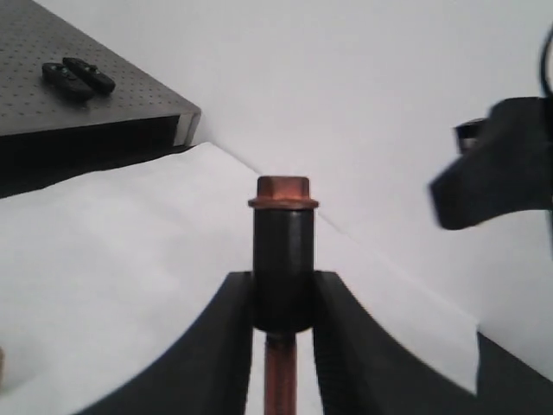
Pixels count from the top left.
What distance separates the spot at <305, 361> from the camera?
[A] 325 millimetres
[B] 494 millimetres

[B] 494 millimetres

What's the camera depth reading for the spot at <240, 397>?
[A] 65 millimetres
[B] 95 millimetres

[B] 95 millimetres

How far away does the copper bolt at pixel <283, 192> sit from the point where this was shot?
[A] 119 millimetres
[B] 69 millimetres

[A] 119 millimetres

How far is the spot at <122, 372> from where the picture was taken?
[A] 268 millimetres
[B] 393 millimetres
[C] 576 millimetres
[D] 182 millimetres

[B] 393 millimetres

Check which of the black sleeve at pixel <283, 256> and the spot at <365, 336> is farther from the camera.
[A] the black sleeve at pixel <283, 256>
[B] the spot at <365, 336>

[A] the black sleeve at pixel <283, 256>

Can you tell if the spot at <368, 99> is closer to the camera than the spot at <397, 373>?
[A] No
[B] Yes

[A] No

